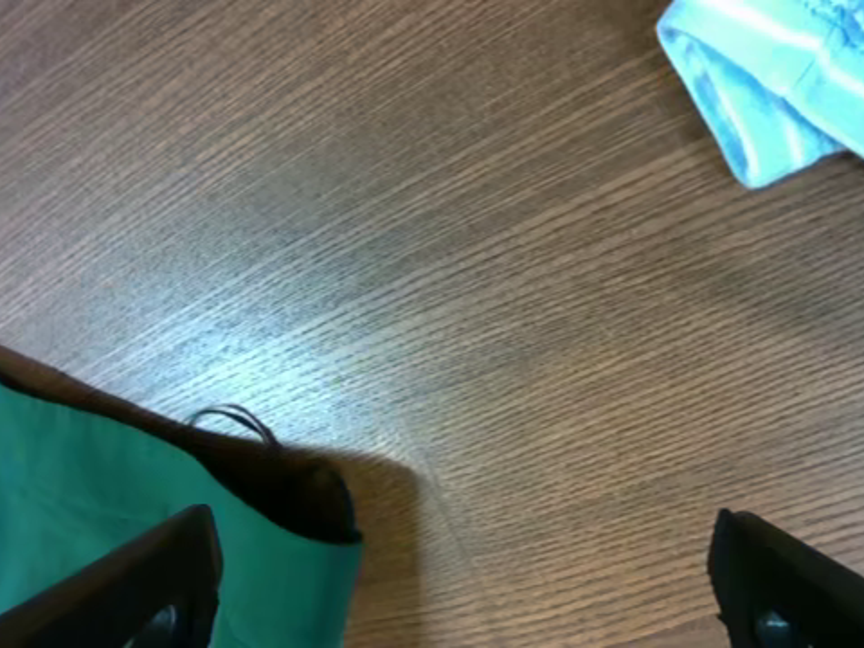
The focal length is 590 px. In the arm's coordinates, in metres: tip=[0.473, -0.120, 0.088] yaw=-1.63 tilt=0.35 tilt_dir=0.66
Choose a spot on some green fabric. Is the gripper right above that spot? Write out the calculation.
Green fabric: pixel (42, 483)
Going straight down, the gripper lands at: (550, 384)
Offset right in the picture ~ -0.221 m
Offset up in the picture ~ -0.061 m
Picture right, in the arm's axes = (cos(yaw), sin(yaw)) = (cos(-1.63), sin(-1.63)) = (-0.059, -0.998)
Picture up, in the arm's axes = (-sin(yaw), cos(yaw)) = (0.998, -0.059)
Move = offset right * picture right + offset up * picture up = -0.221 * (-0.059, -0.998) + (-0.061) * (0.998, -0.059) = (-0.048, 0.224) m
Target = tip + move = (0.473, -0.120) + (-0.048, 0.224) = (0.425, 0.104) m
Length of the move = sqrt((-0.048)**2 + 0.224**2) = 0.229 m
Lined up (within 0.02 m)? 0.229 >= 0.02, so no
